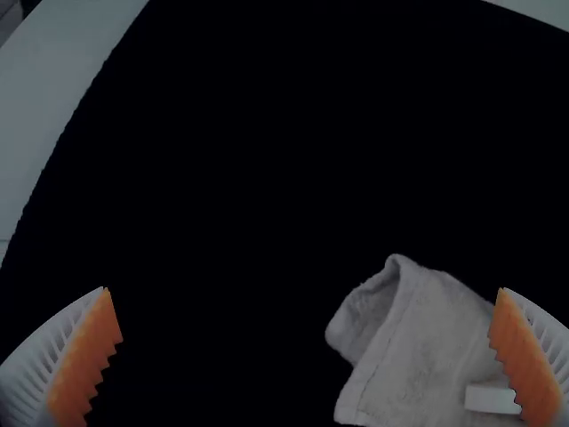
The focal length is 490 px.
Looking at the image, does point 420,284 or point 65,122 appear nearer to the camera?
point 420,284

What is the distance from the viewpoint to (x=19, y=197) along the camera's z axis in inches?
14.55

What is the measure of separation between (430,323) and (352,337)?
50mm

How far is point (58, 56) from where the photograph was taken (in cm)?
48.8

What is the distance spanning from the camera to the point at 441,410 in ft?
0.89

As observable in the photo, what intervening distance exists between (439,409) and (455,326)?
5.4 cm

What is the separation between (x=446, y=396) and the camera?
0.28 meters

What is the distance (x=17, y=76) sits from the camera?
464 millimetres

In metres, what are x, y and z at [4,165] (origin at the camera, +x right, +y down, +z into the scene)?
(-0.302, -0.055, 0.387)

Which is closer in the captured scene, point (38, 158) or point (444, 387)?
point (444, 387)

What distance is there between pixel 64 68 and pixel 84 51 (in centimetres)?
3.7

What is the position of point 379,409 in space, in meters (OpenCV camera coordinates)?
(0.040, 0.111, 0.269)

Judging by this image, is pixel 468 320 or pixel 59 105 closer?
pixel 468 320

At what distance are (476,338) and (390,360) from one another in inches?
2.31

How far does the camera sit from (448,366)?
280mm

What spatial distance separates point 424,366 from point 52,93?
0.45 m

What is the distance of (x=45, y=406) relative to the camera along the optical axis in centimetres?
8.0

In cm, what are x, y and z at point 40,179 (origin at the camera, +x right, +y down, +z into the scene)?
(-23.7, -3.8, 36.7)

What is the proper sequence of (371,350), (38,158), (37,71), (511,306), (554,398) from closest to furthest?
(554,398)
(511,306)
(371,350)
(38,158)
(37,71)

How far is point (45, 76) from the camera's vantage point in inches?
18.34

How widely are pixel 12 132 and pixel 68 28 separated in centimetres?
20.0

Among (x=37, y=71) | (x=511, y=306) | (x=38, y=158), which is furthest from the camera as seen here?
(x=37, y=71)

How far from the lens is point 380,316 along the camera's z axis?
0.29m
